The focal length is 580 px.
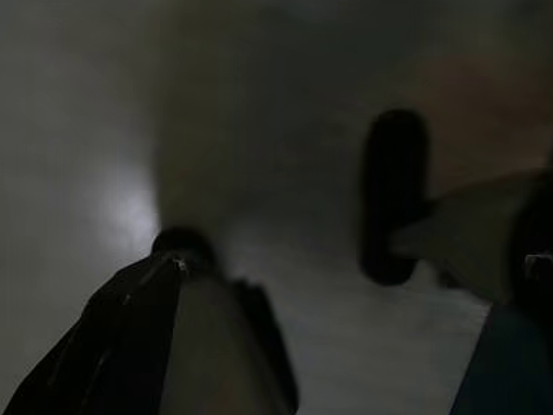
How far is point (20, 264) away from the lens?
59.9 cm

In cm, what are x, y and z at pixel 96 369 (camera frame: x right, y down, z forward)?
(-2.3, 2.1, 7.6)

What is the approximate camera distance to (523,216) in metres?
0.334

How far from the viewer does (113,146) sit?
0.599 meters

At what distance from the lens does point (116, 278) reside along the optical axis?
0.106 meters

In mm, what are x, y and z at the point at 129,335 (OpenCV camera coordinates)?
(-21, 18, 85)

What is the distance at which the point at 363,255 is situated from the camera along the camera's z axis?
0.651m

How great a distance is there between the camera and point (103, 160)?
1.966 ft

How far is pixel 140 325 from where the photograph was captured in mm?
90

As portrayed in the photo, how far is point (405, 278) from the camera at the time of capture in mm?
658

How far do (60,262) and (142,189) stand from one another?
0.110 m

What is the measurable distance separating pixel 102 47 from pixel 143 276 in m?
0.532

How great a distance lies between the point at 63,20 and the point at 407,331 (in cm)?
48.6

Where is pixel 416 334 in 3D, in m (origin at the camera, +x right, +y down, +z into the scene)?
(0.162, 0.145, 0.660)

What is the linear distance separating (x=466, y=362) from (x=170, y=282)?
636mm

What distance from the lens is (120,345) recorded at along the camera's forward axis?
82 millimetres
